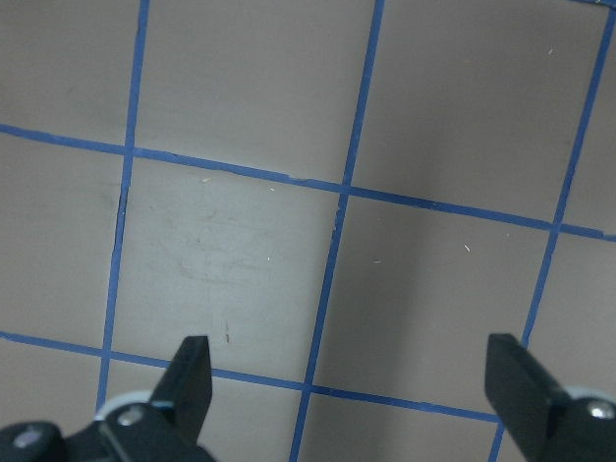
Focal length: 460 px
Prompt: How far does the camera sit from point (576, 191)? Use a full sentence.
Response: Point (576, 191) appears at a camera distance of 503 mm.

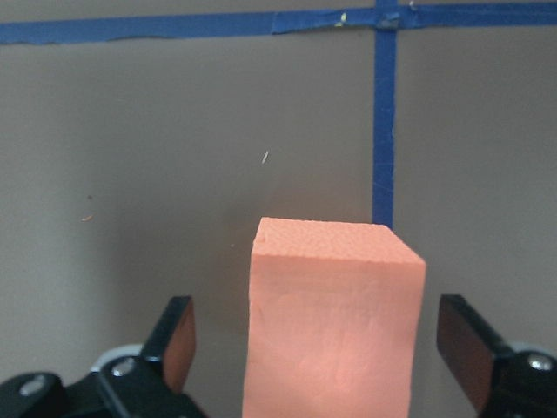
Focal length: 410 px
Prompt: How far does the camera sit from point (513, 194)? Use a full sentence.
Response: Point (513, 194) appears at a camera distance of 193 mm.

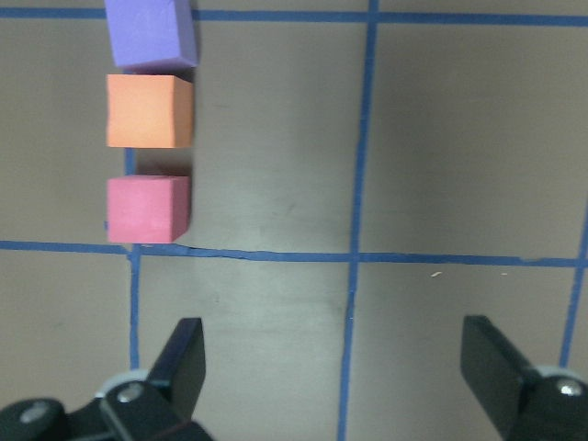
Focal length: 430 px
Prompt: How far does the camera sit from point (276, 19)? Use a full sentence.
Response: Point (276, 19) appears at a camera distance of 415 mm.

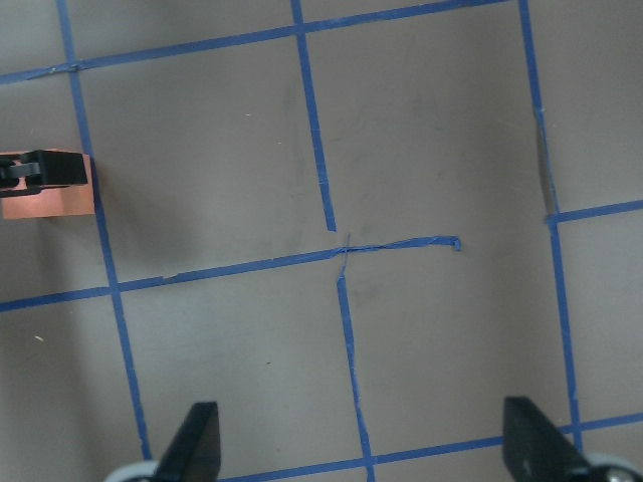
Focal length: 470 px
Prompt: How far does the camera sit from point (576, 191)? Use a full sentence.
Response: Point (576, 191) appears at a camera distance of 503 mm.

